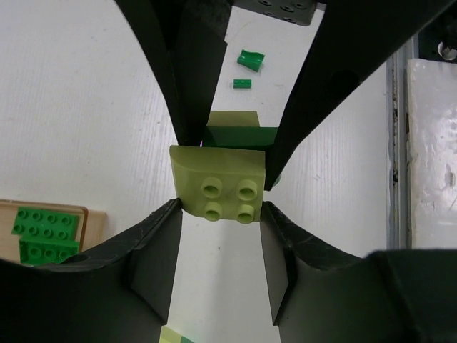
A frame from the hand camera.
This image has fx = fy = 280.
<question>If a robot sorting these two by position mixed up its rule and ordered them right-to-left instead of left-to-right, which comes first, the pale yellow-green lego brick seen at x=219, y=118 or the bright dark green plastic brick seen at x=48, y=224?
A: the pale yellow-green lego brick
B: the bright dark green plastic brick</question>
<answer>A</answer>
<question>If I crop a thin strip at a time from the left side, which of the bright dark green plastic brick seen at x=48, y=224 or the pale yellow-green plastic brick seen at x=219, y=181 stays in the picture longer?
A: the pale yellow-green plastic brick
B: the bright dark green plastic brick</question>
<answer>A</answer>
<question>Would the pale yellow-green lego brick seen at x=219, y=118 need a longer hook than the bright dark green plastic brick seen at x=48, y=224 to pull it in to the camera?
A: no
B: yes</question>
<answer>A</answer>
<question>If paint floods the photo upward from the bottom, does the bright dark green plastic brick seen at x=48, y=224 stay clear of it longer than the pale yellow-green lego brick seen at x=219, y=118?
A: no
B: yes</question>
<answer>A</answer>
